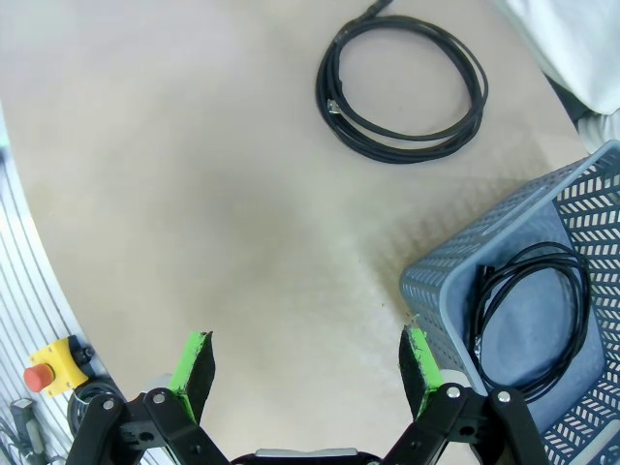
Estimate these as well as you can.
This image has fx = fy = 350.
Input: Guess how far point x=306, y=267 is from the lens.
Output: about 312 mm
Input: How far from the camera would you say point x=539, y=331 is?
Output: about 314 mm
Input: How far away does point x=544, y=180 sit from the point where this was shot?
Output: about 256 mm
